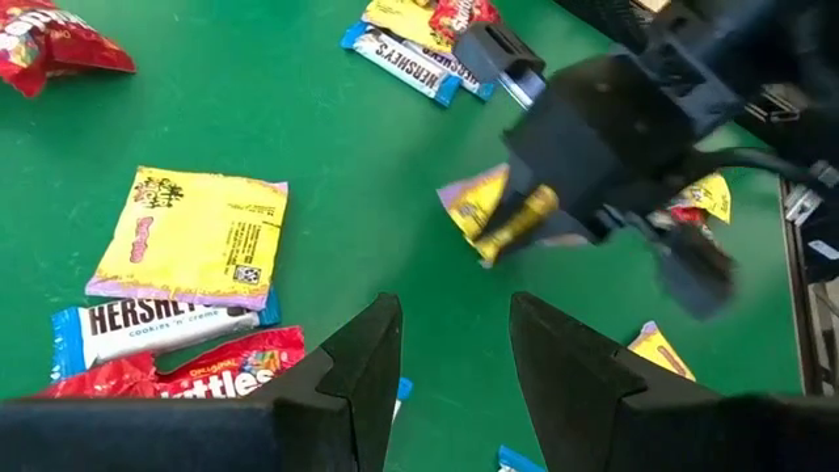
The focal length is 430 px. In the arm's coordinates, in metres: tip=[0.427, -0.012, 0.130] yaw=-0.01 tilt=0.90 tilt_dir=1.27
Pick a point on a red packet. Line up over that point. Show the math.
Red packet: pixel (197, 367)
Where the gripper would land: (354, 394)
Offset right in the image ≈ -0.076 m
Offset up in the image ≈ 0.005 m
Image right, in the arm's axes = (cos(yaw), sin(yaw)) = (cos(-0.01), sin(-0.01)) = (1.000, -0.010)
Image up, in the arm's axes = (-sin(yaw), cos(yaw)) = (0.010, 1.000)
Move = offset right × image right + offset up × image up = -0.076 × (1.000, -0.010) + 0.005 × (0.010, 1.000) = (-0.076, 0.006) m
New position = tip + move = (0.427, -0.012) + (-0.076, 0.006) = (0.351, -0.006) m
Distance to move = √((-0.076)² + 0.006²) = 0.076 m
Lined up already (within 0.02 m)? 0.076 ≥ 0.02, so no
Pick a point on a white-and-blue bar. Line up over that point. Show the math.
White-and-blue bar: pixel (144, 324)
Where the gripper would land: (354, 394)
Offset right in the image ≈ -0.102 m
Offset up in the image ≈ 0.023 m
Image right, in the arm's axes = (cos(yaw), sin(yaw)) = (cos(-0.01), sin(-0.01)) = (1.000, -0.010)
Image up, in the arm's axes = (-sin(yaw), cos(yaw)) = (0.010, 1.000)
Move = offset right × image right + offset up × image up = -0.102 × (1.000, -0.010) + 0.023 × (0.010, 1.000) = (-0.102, 0.024) m
New position = tip + move = (0.427, -0.012) + (-0.102, 0.024) = (0.325, 0.012) m
Distance to move = √((-0.102)² + 0.024²) = 0.105 m
Lined up already (within 0.02 m)? 0.105 ≥ 0.02, so no
